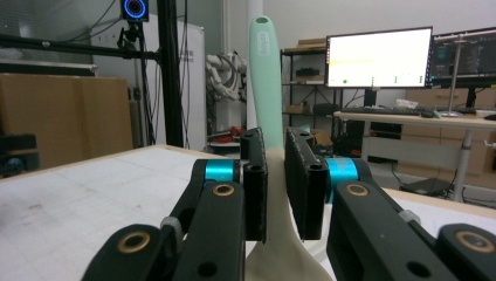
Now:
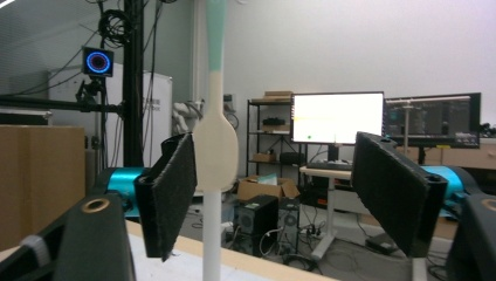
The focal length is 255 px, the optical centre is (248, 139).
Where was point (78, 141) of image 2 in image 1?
[123, 91]
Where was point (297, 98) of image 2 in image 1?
[333, 40]
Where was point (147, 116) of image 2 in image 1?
[183, 67]
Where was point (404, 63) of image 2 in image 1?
out of view
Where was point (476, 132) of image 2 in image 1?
out of view
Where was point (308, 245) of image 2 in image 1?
hidden
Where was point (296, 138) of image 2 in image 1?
[331, 83]
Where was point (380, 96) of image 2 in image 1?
[428, 32]
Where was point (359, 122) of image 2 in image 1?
[402, 62]
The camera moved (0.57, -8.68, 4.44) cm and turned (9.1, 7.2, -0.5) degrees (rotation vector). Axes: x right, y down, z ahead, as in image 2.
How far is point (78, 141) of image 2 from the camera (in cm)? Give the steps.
Same point in image 1: (123, 91)
Lens distortion: small
Without the rotation = (123, 91) rotated by (-9.1, -7.2, 0.5) degrees = (83, 129)
Disparity in y = 129 − 141 = -12 px
Pixels from centre = 129 − 139 = -10 px
Depth = (focal length × move down − pixels from centre × move ahead) / disparity = (255 × (-8.68) − (-10) × 4.44) / (-12) = (-2213.4 − (-44.4)) / (-12) = -2169 / (-12) = 180.8 cm
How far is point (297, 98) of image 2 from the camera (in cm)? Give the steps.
Same point in image 1: (333, 40)
Lens distortion: small
Without the rotation = (333, 40) rotated by (-9.1, -7.2, 0.5) degrees = (296, 87)
Disparity in y = 87 − 98 = -11 px
Pixels from centre = 87 − 139 = -52 px
Depth = (focal length × move down − pixels from centre × move ahead) / disparity = (255 × (-8.68) − (-52) × 4.44) / (-11) = (-2213.4 − (-230.88)) / (-11) = -1982.52 / (-11) = 180.2 cm
